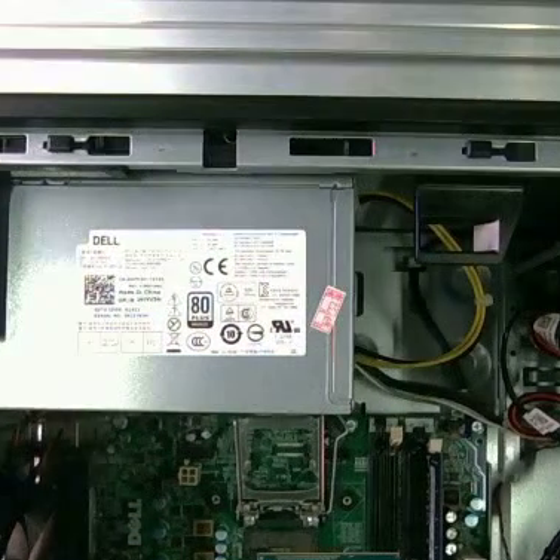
**The power supply at pixel 164,318 less wide than 0.2 m? True or false?**
true

**How far is it from the case at pixel 268,146 over to the power supply at pixel 164,318? (in metres) Leave out the unit.**
0.066

